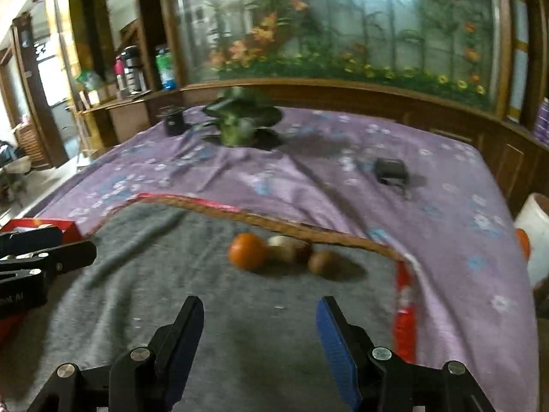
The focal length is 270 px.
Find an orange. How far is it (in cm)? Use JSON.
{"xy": [247, 248], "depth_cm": 23.9}
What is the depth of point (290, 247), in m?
0.245
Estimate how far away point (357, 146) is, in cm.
45.4
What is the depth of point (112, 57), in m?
1.632
